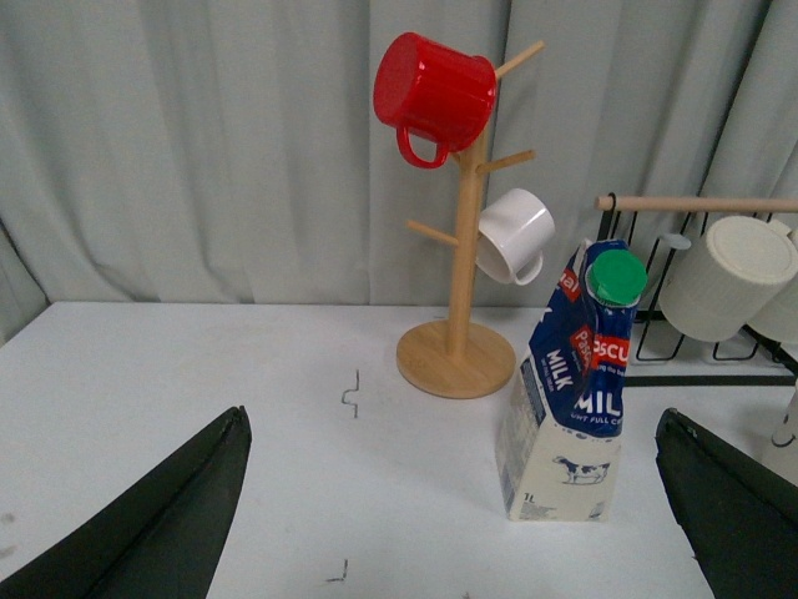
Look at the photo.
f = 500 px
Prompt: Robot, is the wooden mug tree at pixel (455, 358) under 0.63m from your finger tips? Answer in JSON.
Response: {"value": true}

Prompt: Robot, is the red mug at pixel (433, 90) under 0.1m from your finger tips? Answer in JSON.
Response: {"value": false}

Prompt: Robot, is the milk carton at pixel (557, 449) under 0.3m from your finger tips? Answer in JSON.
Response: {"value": true}

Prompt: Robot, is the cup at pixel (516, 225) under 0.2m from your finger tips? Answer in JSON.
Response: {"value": false}

